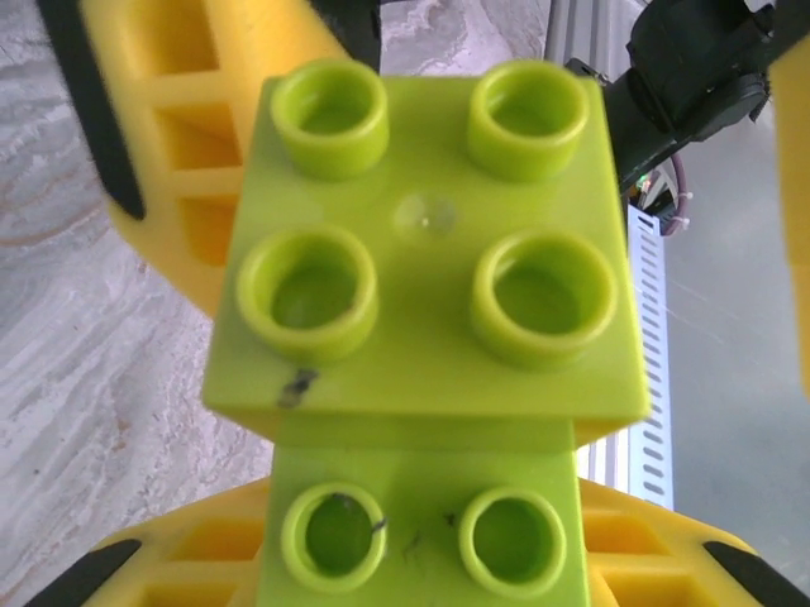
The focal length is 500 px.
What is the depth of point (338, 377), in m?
0.037
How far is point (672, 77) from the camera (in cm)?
30.1
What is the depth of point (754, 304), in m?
0.450
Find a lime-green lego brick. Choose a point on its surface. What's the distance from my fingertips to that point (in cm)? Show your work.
Where the fingertips would meet: at (418, 491), depth ≈ 9.3 cm
Lime-green lego brick: at (423, 385), depth ≈ 3.7 cm
Forward = object depth − fingertip depth = 3.7 − 9.3 = -5.6 cm
Right of the fingertips ≈ 0.0 cm
Down from the fingertips ≈ -2.9 cm
Distance = √(forward² + right² + down²) = √((-5.6)² + 0.0² + (-2.9)²) = 6.3 cm
